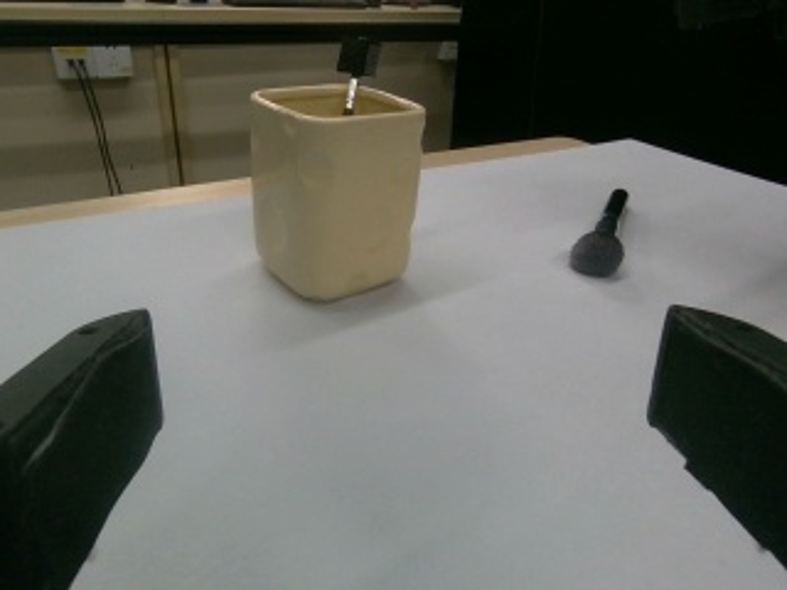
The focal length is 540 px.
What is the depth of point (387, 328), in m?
0.302
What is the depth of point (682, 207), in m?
0.490
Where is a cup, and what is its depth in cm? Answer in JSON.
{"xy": [333, 188], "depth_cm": 27.6}
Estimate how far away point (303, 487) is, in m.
0.206
